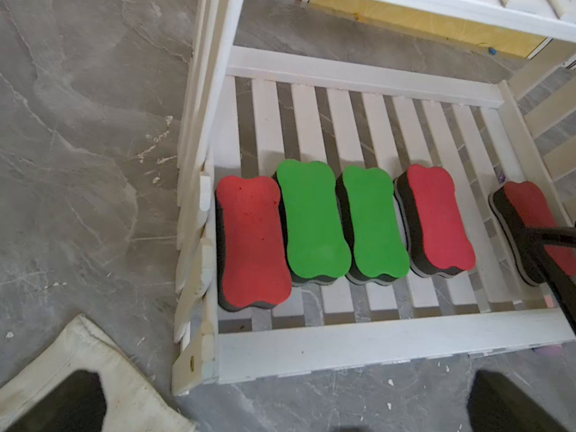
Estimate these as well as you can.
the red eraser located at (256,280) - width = 34 mm.
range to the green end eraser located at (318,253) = 220 mm.
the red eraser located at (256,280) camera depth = 203 mm.
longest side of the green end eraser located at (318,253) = 70 mm.
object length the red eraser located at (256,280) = 67 mm.
